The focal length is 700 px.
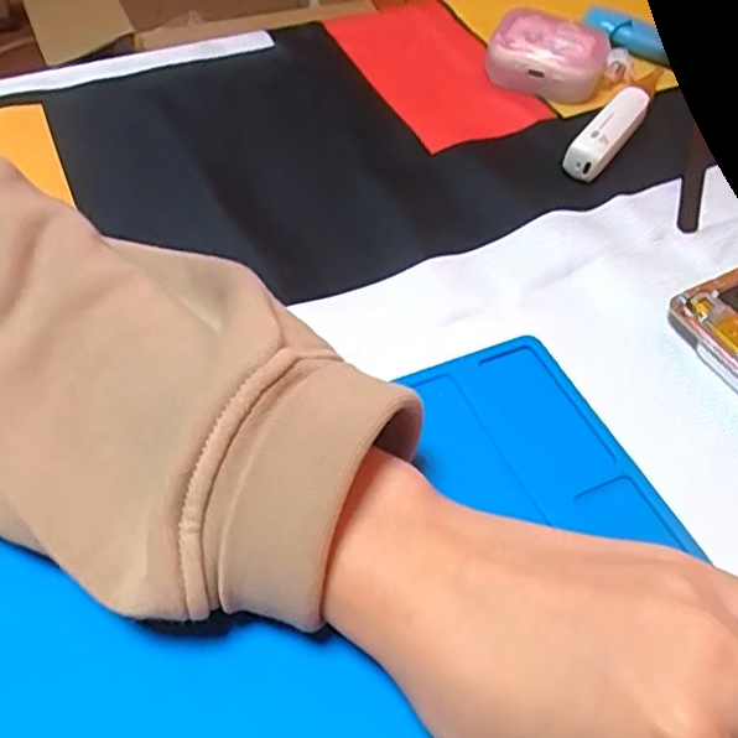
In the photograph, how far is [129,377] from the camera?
0.21 meters

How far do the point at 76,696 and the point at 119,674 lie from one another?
1.2cm

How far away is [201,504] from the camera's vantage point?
18.3 cm

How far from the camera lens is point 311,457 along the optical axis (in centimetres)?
18.3

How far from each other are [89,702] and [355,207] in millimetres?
233

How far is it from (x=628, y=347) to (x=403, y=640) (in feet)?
0.56

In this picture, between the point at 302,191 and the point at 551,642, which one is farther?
the point at 302,191

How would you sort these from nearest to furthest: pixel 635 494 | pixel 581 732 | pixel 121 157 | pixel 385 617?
pixel 581 732 < pixel 385 617 < pixel 635 494 < pixel 121 157

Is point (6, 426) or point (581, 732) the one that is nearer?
point (581, 732)

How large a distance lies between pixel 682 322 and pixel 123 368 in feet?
0.72

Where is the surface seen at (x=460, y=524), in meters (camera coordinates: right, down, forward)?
(0.025, 0.043, 0.195)

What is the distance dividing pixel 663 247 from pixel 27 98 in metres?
0.34

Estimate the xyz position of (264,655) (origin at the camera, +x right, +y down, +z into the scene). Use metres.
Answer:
(-0.031, 0.085, 0.207)

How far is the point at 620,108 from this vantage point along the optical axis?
36.7 cm

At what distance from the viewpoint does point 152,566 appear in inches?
7.24

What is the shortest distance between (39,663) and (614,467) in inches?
7.65

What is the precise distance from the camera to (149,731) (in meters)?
0.20

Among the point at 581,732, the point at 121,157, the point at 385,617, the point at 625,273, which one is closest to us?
the point at 581,732

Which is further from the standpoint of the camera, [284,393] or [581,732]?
[284,393]

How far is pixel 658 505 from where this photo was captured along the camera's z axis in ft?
0.80

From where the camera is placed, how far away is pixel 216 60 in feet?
1.35

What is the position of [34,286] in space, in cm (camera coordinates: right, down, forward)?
(-10.1, -2.5, 21.2)

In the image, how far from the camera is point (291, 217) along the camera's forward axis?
0.32 metres
